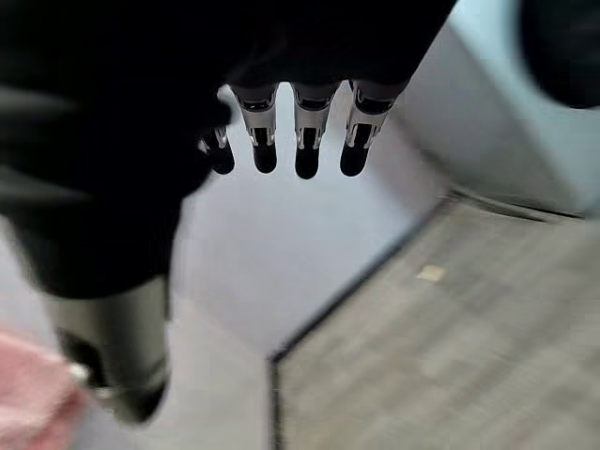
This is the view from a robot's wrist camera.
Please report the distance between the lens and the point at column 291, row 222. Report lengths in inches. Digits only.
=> 47.1
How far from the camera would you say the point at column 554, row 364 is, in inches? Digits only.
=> 22.9
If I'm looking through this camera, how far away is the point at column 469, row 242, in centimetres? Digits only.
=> 96.7
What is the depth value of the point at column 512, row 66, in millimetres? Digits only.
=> 620
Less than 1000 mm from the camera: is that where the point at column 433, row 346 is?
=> Yes
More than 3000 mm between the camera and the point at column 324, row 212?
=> No
